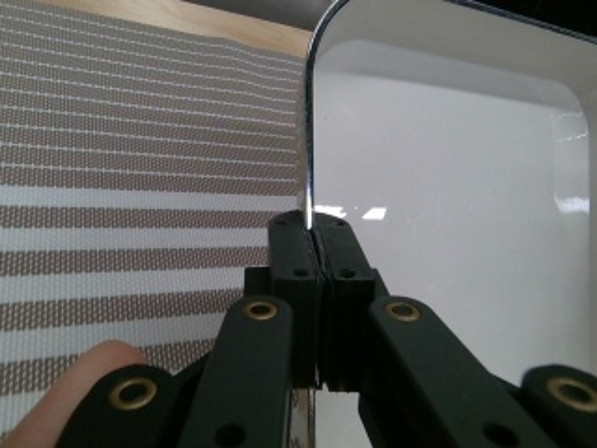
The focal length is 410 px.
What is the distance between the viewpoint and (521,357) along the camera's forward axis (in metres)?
0.15

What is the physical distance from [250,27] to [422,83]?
8.98 inches

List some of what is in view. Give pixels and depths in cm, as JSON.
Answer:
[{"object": "placemat", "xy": [62, 187], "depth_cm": 18.4}]

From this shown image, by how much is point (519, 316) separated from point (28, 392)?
0.18 metres

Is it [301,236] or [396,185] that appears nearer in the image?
[301,236]

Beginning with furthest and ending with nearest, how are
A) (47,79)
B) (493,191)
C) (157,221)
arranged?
(47,79) → (157,221) → (493,191)

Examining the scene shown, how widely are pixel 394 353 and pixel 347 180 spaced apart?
83mm

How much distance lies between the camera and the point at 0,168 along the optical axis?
17.5 cm

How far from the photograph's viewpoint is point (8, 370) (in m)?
0.14

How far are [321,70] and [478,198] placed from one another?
8.0 centimetres

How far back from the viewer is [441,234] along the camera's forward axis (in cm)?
15.2

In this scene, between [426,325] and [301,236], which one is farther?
[301,236]

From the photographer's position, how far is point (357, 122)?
0.15 m

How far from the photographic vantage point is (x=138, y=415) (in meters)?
0.05

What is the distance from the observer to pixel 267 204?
234mm

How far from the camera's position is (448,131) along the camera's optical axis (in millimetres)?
167

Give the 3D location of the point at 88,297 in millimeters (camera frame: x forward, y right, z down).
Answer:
(161, -87, 30)

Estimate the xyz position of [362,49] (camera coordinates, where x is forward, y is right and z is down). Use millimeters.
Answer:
(154, 24, -66)
